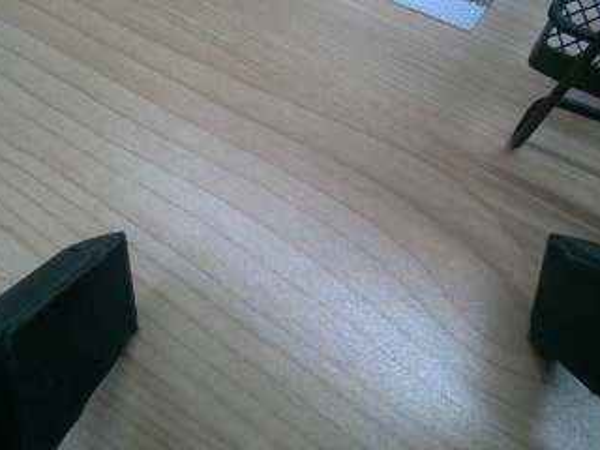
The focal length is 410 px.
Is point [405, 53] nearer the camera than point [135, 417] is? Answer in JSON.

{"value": false}

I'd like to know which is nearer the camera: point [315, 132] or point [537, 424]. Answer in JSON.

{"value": "point [537, 424]"}

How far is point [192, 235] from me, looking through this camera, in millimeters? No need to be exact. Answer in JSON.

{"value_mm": 108}

